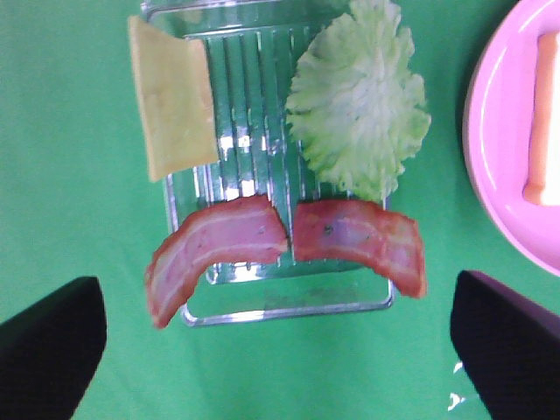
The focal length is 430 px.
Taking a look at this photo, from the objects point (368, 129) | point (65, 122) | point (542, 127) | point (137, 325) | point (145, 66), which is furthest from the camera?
point (137, 325)

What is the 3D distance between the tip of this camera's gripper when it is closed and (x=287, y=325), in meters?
0.212

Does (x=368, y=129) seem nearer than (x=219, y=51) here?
Yes

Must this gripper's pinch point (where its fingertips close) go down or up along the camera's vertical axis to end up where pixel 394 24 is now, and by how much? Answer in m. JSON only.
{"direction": "up", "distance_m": 0.117}

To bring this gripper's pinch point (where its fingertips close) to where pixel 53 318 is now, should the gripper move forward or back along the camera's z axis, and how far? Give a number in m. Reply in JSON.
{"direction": "back", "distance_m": 0.026}

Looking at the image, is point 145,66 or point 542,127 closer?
point 145,66

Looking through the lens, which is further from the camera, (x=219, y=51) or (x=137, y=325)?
(x=137, y=325)

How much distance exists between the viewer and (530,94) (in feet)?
0.956

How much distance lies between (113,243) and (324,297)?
6.21 inches

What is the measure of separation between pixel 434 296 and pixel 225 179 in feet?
0.571

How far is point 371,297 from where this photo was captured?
0.271 m

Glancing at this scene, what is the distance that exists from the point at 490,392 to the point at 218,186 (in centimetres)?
22.7

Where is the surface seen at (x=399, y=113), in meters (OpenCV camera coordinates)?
(0.064, -0.041, 0.229)

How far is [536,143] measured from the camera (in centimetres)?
28.4

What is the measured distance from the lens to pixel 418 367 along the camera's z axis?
0.326 meters

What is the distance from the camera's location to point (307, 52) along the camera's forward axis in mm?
289

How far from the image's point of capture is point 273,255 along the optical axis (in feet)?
1.007

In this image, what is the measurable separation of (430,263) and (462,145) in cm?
8.7

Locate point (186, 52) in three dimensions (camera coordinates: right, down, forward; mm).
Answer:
(-60, -91, 284)

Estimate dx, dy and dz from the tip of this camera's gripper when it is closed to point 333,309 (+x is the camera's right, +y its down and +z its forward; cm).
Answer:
(3.4, 4.2, 14.7)

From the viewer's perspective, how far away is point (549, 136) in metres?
0.275

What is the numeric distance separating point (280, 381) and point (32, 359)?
26.9 cm

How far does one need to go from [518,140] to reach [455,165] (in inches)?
1.70

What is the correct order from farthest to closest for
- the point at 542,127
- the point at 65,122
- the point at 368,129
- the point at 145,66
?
the point at 65,122
the point at 542,127
the point at 368,129
the point at 145,66

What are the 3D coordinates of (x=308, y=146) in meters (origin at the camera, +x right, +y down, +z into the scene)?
(0.021, -0.030, 0.296)

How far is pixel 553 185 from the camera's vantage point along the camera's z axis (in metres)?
0.279

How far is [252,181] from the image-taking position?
0.304 metres
